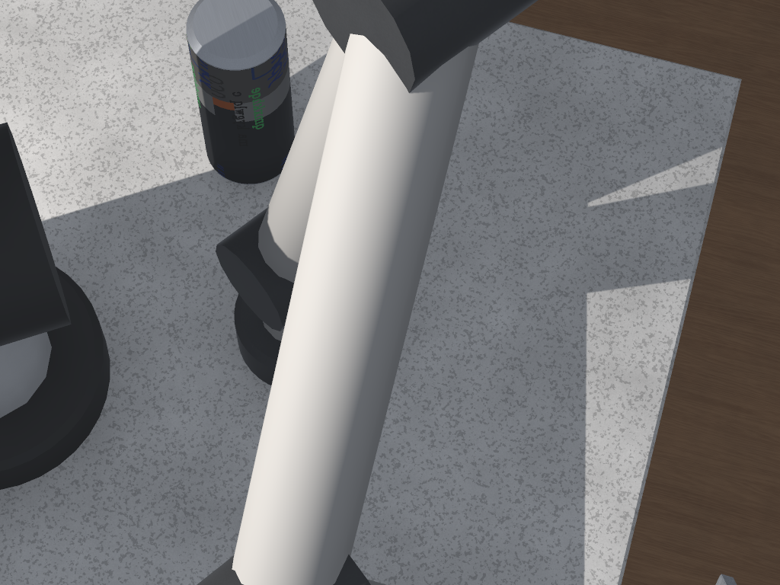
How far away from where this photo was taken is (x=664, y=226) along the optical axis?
3.356 ft

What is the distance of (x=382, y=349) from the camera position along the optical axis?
1.935ft

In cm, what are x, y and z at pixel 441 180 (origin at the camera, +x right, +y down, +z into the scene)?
(1.7, -3.7, 57.6)

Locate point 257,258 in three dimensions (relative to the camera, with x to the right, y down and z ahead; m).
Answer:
(-0.066, -0.017, 0.865)

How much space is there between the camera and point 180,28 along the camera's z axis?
107.8 centimetres

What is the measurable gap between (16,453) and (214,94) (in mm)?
219

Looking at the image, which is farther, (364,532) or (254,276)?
(364,532)

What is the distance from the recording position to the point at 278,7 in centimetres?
92.8

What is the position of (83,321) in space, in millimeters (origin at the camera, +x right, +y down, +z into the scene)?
(-168, 16, 955)

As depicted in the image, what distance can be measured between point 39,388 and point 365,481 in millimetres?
367

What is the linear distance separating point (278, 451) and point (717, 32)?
4.861 feet

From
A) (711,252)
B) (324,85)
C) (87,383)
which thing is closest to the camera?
(324,85)

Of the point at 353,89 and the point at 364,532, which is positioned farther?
the point at 364,532

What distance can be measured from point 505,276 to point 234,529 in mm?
214

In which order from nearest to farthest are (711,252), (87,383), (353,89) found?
(353,89) < (87,383) < (711,252)

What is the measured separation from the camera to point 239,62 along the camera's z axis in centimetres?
91.2

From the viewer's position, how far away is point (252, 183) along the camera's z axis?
1.026m

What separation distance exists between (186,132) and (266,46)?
0.148 m

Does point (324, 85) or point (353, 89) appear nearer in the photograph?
point (353, 89)

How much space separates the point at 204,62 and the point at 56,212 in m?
0.163

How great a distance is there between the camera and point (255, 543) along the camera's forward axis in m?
0.621

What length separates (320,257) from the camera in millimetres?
579

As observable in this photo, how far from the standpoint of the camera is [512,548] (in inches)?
36.96
